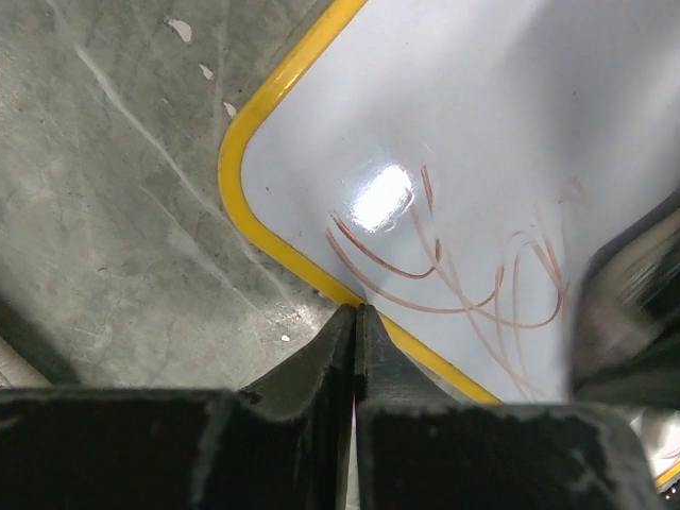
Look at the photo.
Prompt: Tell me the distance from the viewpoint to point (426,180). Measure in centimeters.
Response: About 14.0 cm.

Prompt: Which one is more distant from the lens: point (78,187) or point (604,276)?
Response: Point (604,276).

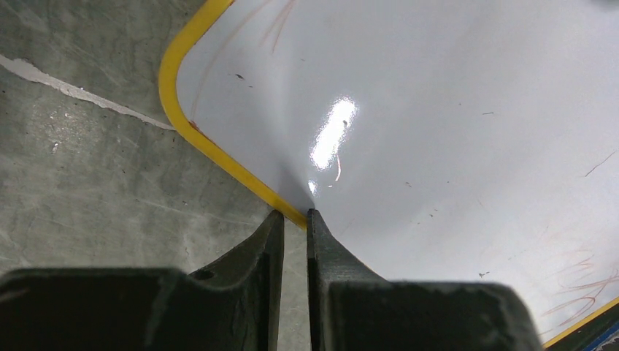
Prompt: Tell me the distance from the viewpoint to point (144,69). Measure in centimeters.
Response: About 11.0 cm.

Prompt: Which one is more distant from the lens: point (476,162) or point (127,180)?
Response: Point (476,162).

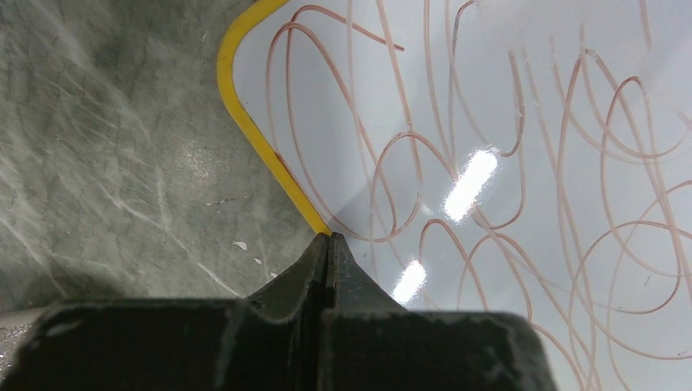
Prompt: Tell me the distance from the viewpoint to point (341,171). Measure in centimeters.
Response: About 14.3 cm.

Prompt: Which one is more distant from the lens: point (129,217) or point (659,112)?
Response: Point (129,217).

